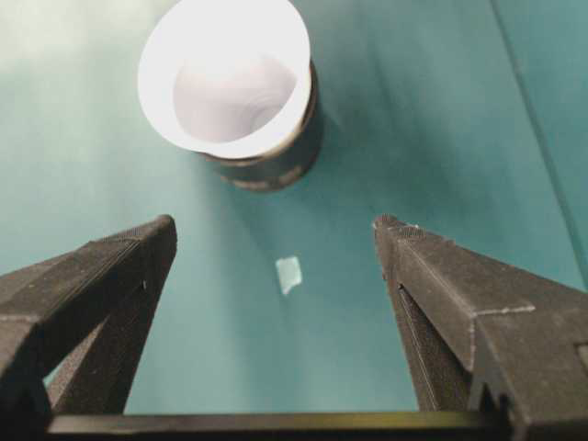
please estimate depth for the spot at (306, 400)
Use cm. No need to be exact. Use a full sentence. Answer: The estimated depth of the spot at (306, 400) from the camera is 33 cm.
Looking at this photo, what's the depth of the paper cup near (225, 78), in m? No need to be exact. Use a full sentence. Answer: Looking through the camera, the paper cup near (225, 78) is about 0.31 m away.
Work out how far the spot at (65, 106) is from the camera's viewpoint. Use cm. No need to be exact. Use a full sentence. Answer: The spot at (65, 106) lies at roughly 37 cm from the camera.
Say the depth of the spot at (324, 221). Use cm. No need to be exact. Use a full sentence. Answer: From the lens, the spot at (324, 221) is about 34 cm away.
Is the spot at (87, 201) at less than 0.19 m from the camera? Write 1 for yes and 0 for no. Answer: 0
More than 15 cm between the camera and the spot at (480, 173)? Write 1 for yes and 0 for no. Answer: 1
